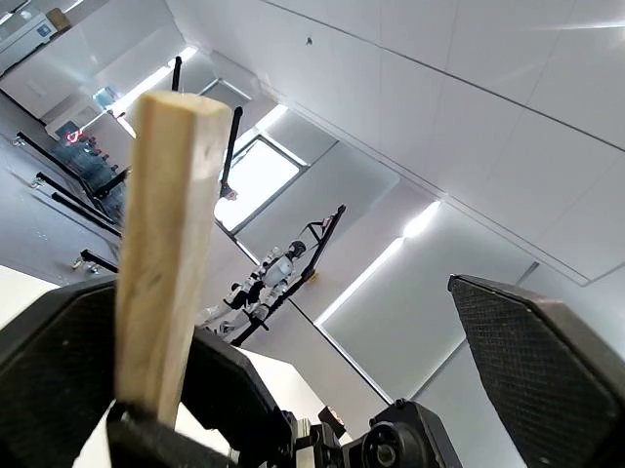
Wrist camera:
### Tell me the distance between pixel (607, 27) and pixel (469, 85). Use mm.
699 millimeters

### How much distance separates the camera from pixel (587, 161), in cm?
163.2 centimeters

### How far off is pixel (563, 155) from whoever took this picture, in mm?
1710 millimeters

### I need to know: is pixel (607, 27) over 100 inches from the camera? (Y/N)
N

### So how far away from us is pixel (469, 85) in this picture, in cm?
184.4 centimeters

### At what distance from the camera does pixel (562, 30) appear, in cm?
133.8 centimeters

